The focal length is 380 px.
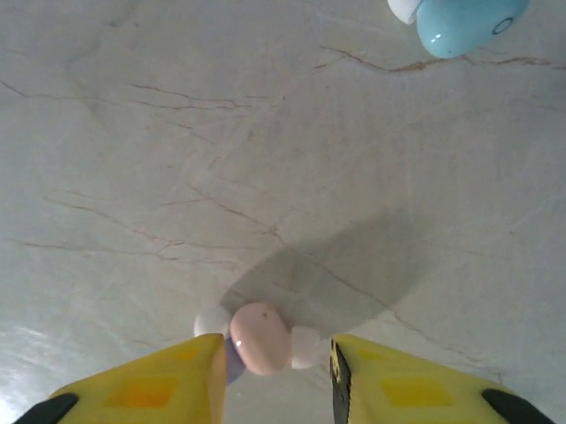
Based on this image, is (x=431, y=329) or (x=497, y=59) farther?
(x=431, y=329)

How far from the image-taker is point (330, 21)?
3.62 inches

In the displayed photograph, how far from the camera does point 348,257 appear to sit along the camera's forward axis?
107 millimetres

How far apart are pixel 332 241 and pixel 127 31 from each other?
81 mm

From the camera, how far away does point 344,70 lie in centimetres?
9.4

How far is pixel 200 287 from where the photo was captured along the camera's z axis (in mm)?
118

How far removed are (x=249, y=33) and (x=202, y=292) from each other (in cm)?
7.7

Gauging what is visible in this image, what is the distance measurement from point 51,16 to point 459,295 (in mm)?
138

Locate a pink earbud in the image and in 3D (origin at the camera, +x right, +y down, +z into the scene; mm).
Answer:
(257, 338), at (-7, 37, 108)

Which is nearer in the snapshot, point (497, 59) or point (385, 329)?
point (497, 59)

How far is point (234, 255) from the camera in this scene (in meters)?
0.11

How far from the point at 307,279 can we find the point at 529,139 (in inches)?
2.64

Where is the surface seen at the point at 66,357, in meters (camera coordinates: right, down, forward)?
(-0.080, 0.054, 0.136)

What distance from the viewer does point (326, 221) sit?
10.6 centimetres

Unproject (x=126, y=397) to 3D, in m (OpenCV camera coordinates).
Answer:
(-0.029, 0.035, 0.068)

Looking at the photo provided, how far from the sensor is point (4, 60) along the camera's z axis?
0.11m

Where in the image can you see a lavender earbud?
[231, 360]

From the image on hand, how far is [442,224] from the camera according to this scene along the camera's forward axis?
0.10 meters
